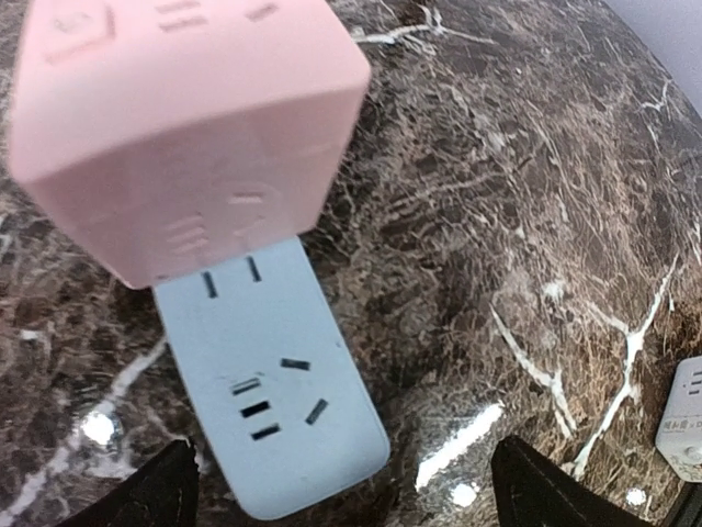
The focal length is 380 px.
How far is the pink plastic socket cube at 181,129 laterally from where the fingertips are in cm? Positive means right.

-2.5

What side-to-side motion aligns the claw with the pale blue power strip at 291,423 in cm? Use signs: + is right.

-1.5

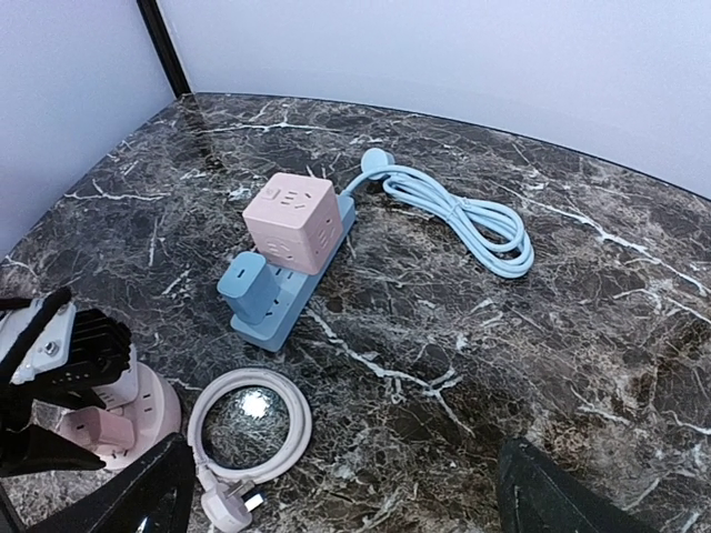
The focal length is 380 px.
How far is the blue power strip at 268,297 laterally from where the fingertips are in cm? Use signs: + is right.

-6.4

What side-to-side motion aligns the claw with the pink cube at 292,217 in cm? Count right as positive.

-4.2

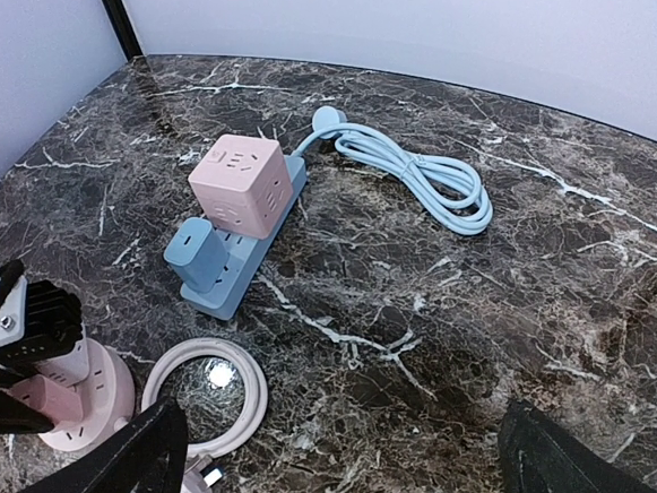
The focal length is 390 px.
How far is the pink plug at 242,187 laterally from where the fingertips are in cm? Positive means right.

-7.5

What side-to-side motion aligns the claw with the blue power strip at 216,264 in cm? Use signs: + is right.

-10.1

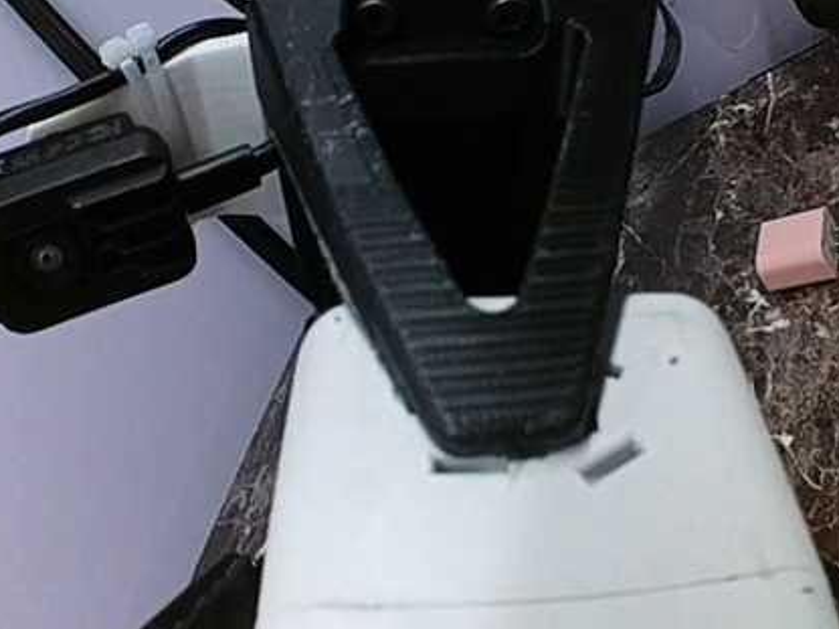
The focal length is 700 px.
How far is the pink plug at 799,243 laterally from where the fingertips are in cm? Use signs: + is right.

+16.0

